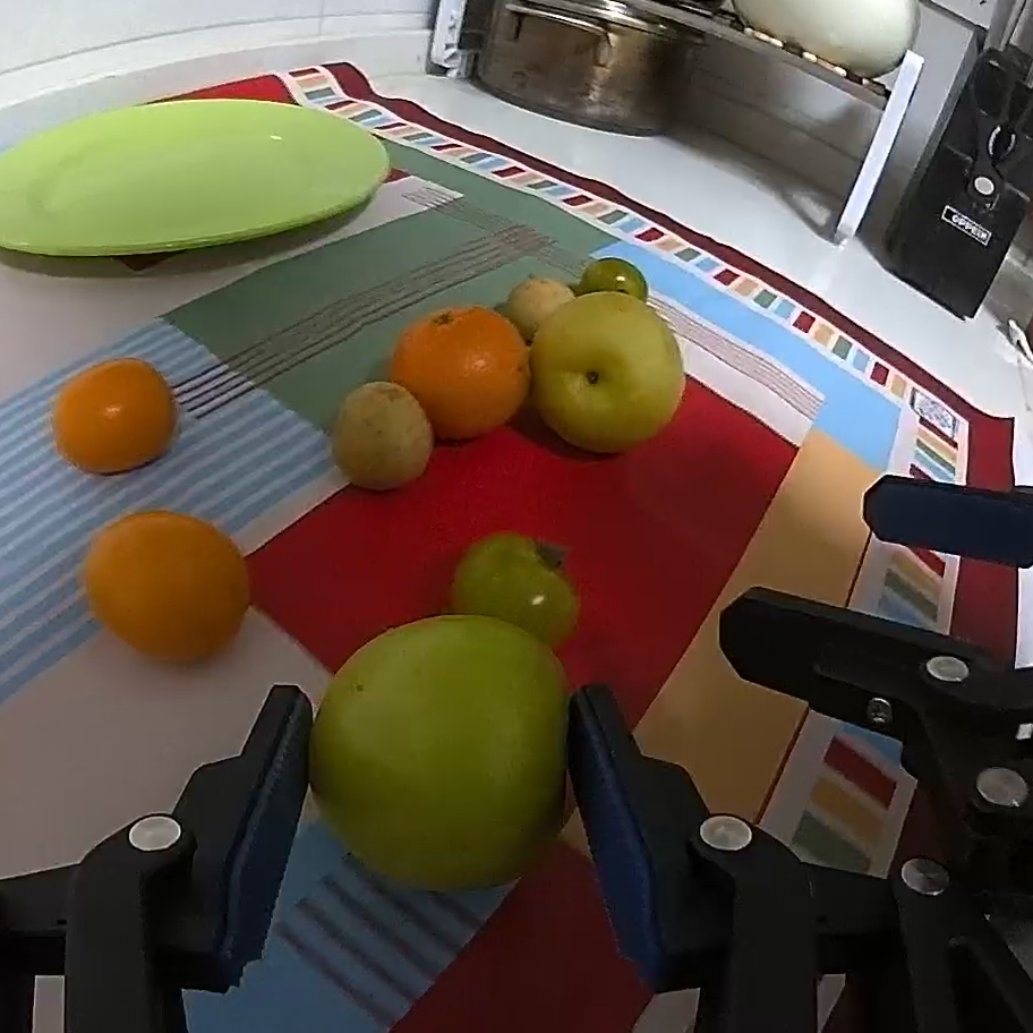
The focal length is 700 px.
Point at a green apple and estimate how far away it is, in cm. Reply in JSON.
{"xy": [606, 366], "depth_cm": 19.0}
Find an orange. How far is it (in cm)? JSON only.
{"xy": [461, 360], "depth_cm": 19.1}
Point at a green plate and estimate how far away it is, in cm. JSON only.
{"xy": [197, 171], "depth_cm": 32.2}
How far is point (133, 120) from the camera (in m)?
0.343
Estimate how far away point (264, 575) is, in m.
0.170
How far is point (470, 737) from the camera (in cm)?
9.9
